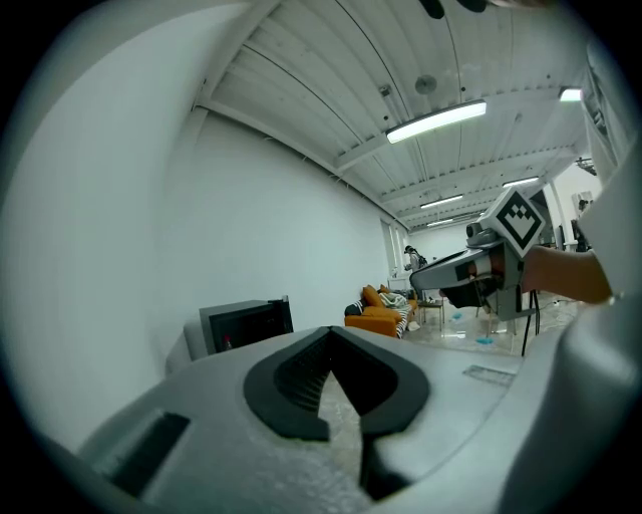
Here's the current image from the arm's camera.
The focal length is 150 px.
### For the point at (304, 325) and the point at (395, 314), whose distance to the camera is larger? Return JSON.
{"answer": "point at (395, 314)"}

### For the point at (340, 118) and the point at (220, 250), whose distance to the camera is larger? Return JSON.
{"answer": "point at (340, 118)"}

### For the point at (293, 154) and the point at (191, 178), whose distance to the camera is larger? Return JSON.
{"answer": "point at (293, 154)"}

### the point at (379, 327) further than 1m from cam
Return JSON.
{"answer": true}

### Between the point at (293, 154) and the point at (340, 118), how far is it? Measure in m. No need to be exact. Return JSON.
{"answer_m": 0.8}

